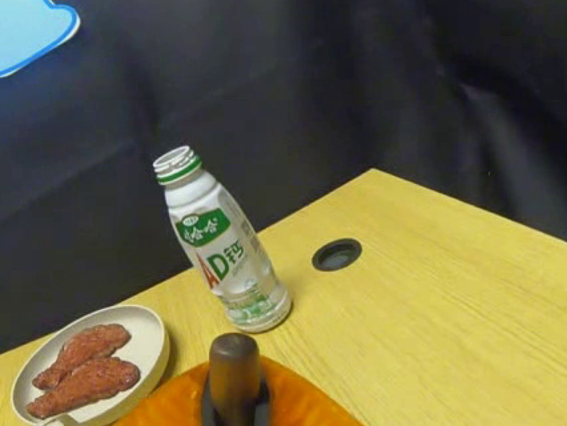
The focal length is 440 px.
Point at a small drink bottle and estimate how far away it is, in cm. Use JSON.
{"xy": [224, 241], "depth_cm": 34.2}
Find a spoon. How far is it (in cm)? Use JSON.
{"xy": [233, 381], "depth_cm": 10.7}
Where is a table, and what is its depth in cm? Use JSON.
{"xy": [503, 362], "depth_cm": 22.5}
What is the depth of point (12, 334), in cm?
59.6
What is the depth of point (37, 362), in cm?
44.8
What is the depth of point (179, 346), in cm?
41.7
